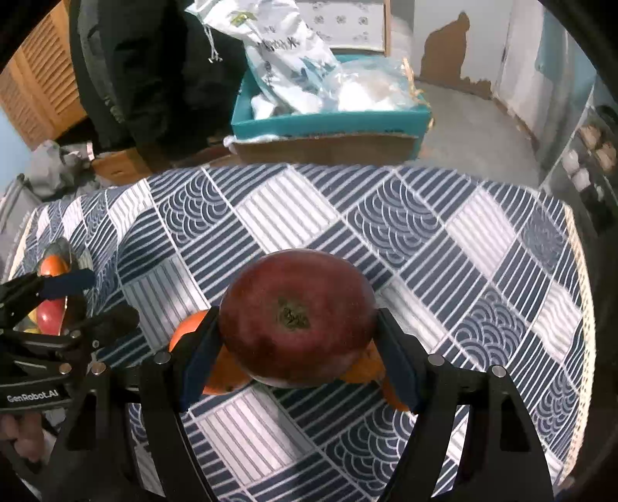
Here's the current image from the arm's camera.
Depth to the dark red apple at <295, 318>, please.
A: 9 cm
B: 17 cm
A
Tell me the distance between the camera and the point at <435, 68>.
A: 96 cm
B: 151 cm
A
Tell me the distance between the camera and the point at <234, 139>.
A: 38 cm
B: 60 cm
A
What's the range from the camera to the point at <102, 186>?
A: 70 cm
B: 46 cm
A
